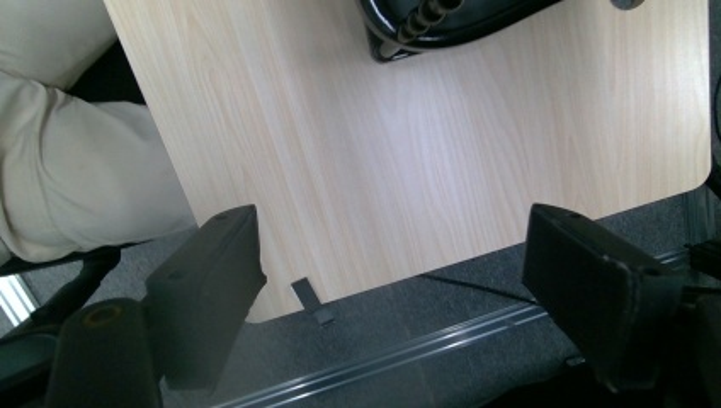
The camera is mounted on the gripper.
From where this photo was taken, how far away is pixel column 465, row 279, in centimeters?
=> approximately 120.0 cm
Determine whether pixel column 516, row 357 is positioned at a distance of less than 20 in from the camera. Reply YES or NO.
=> NO
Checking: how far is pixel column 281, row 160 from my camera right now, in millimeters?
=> approximately 399 mm
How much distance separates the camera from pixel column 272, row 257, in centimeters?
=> approximately 42.7 cm
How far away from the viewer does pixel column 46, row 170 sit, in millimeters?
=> approximately 441 mm
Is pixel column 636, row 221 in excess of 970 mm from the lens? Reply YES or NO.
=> YES
